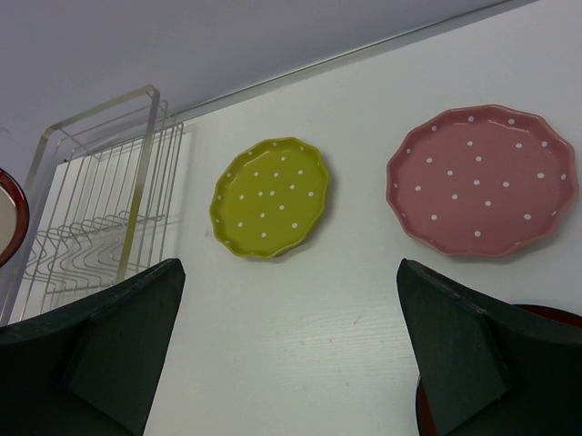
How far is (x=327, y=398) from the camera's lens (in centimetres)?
40.0

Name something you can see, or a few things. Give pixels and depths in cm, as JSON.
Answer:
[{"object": "yellow-green plate", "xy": [270, 197], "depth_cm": 53.4}, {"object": "pink plate", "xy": [482, 182], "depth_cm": 41.1}, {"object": "rack", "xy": [100, 209], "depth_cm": 71.7}]

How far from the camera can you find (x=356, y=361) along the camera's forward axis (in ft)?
1.318

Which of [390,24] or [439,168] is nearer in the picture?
[439,168]

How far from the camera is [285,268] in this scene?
48.6 centimetres

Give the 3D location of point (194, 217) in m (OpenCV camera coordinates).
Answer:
(-0.156, 0.002, 0.598)

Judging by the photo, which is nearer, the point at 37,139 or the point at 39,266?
the point at 39,266

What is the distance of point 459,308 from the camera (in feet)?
0.304

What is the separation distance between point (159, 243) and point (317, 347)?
1.086 ft

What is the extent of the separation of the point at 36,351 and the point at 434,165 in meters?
0.450

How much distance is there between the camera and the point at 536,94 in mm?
430

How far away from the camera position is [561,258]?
0.355 metres

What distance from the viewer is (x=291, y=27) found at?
1.830 feet

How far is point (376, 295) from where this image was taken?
1.379 ft

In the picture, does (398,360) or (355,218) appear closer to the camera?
(398,360)

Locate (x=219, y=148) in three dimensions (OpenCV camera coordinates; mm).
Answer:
(-121, -121, 637)

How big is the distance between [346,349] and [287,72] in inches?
18.76

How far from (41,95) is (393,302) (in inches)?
29.32
